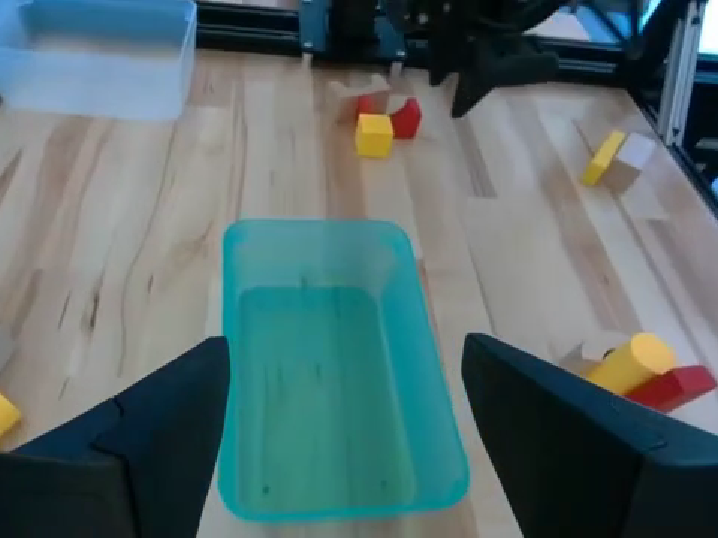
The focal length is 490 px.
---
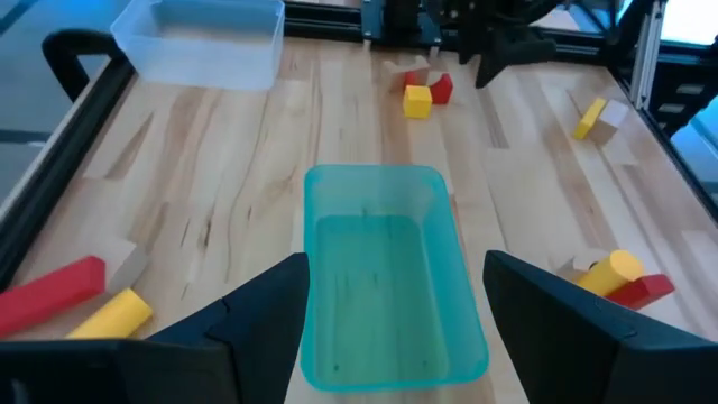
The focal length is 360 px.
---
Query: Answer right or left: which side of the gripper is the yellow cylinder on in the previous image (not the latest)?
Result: right
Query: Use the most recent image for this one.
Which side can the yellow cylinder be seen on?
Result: right
